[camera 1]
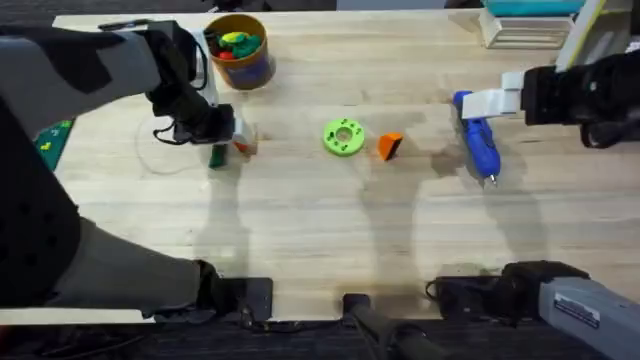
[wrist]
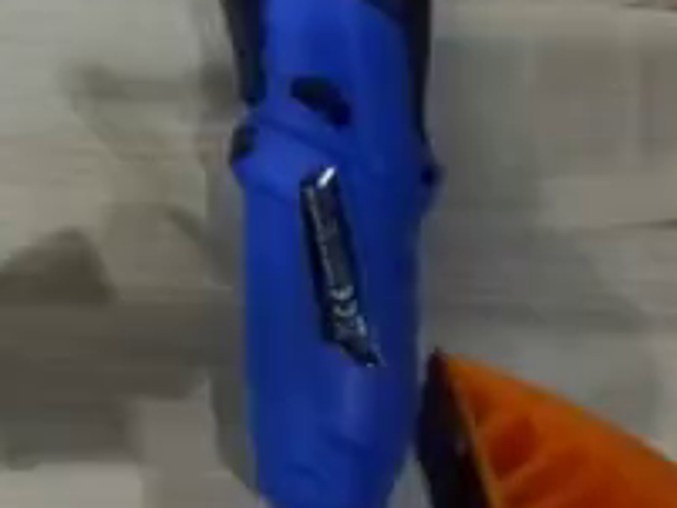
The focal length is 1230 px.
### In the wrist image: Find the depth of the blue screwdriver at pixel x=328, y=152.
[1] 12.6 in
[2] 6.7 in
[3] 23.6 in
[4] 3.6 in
[1]

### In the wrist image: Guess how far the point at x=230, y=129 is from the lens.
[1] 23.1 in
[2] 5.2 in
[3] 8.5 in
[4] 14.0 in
[4]

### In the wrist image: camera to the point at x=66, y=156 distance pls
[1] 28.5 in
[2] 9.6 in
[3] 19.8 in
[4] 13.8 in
[4]

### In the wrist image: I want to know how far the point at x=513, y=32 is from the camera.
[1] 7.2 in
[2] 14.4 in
[2]

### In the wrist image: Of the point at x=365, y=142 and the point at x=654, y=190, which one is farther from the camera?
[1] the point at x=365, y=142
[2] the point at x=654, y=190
[2]

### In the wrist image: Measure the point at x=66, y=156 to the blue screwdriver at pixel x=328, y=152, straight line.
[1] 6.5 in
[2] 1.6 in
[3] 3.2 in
[3]

